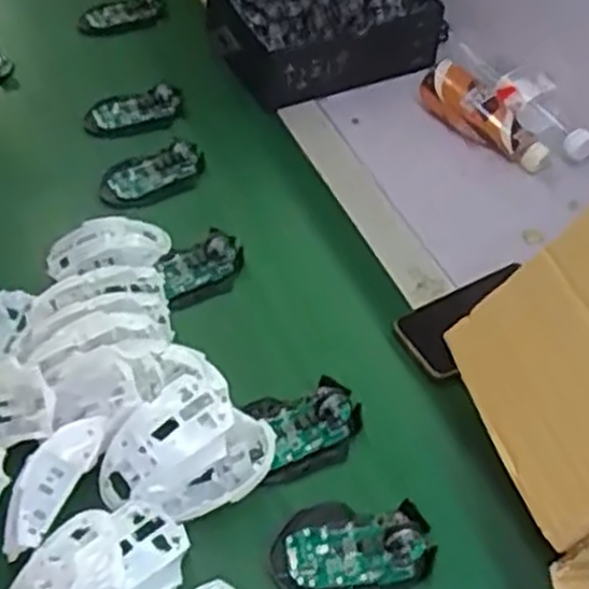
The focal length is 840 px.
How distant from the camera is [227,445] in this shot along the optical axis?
0.63 meters

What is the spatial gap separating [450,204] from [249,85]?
10.14 inches

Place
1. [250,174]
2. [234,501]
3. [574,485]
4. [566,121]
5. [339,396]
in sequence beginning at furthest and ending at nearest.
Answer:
[566,121] > [250,174] > [339,396] > [234,501] > [574,485]

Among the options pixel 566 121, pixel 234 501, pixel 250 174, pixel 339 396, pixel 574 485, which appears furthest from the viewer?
pixel 566 121

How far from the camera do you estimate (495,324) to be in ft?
1.89

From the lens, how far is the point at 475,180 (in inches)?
35.45

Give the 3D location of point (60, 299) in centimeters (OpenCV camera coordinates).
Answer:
(-19.6, 0.4, 70.8)

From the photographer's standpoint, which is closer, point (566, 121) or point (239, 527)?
point (239, 527)

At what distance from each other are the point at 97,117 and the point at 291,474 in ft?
1.56

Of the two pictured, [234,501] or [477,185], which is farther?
[477,185]

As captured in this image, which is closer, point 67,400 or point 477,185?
point 67,400

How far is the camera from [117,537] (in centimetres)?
58.1

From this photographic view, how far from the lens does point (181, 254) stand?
2.604 ft

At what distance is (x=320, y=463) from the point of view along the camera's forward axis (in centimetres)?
66.8

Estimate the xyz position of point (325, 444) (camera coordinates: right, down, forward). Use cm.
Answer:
(2.5, 11.8, 67.2)

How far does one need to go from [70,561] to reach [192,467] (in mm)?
105

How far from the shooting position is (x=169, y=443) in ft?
2.02

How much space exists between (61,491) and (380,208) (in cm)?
40.5

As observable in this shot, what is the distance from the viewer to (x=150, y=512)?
61.8 cm

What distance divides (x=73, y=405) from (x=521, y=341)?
1.116 ft

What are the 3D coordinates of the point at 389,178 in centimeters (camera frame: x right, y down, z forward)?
(10.5, -12.9, 91.8)

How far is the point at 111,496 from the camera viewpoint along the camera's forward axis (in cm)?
64.0

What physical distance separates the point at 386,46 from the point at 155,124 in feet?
0.93
